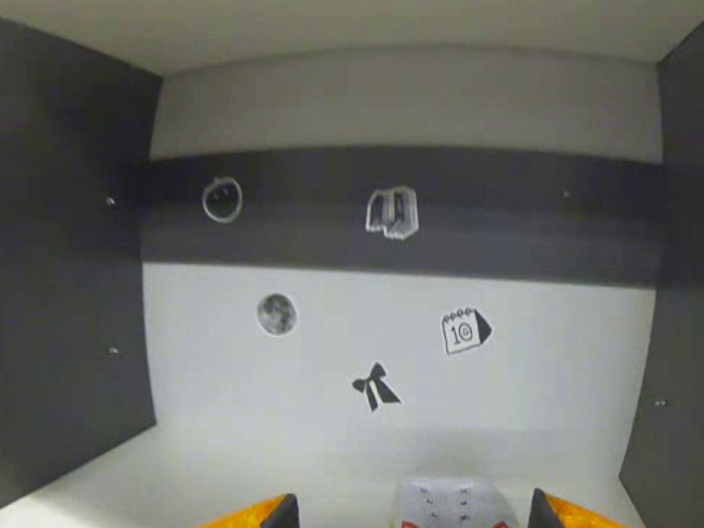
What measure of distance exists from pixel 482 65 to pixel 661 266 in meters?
0.249

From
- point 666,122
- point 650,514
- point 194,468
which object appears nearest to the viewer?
point 650,514

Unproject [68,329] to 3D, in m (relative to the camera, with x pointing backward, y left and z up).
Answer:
(-0.343, 0.252, -0.055)

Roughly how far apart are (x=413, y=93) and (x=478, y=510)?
0.375m

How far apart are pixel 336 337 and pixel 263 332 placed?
0.236 ft

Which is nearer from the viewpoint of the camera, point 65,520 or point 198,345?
point 65,520

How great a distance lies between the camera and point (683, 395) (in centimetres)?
24.5

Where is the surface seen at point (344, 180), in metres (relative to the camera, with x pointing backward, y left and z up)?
(-0.391, 0.007, 0.083)

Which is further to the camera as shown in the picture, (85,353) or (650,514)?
(85,353)

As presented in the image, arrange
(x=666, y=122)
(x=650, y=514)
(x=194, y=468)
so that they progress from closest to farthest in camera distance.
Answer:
(x=650, y=514) < (x=666, y=122) < (x=194, y=468)

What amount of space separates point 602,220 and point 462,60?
199 millimetres

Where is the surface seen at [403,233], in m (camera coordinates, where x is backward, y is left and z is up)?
(-0.380, -0.043, 0.030)

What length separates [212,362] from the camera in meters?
0.433

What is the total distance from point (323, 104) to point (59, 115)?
236mm

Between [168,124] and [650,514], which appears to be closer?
[650,514]

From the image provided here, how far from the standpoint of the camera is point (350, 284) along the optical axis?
0.394 m

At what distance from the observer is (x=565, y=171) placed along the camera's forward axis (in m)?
0.343

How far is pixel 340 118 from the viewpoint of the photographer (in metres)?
0.390

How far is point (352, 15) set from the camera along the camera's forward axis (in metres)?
0.316

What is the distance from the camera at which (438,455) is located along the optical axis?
379 millimetres

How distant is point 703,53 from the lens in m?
0.217

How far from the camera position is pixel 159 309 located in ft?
1.461

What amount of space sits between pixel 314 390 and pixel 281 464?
0.091m
